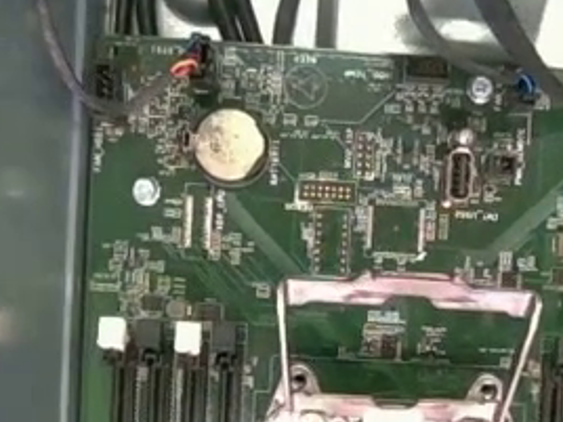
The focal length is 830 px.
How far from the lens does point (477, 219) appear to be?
24.3 centimetres

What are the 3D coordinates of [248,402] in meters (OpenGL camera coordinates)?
(-0.010, -0.057, -0.245)

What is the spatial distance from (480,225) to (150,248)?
0.097 m

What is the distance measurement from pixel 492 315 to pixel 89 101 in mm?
127

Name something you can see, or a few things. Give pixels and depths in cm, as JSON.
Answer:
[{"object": "socket load plate", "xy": [406, 301], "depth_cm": 24.3}]

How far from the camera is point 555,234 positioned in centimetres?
24.1

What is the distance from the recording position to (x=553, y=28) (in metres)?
0.258

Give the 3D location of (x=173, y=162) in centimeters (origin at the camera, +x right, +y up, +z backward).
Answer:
(-3.1, 1.3, -25.3)

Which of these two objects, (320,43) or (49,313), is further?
(320,43)

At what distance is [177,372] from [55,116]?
78 millimetres

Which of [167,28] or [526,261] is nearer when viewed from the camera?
[526,261]

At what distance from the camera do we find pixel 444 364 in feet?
0.790

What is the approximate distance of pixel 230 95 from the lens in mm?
252

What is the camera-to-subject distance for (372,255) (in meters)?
0.245

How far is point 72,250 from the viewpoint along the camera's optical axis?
0.812 ft

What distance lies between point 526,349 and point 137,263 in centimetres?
11.6

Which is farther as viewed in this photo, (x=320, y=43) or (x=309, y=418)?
(x=320, y=43)

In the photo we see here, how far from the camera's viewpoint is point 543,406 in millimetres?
235
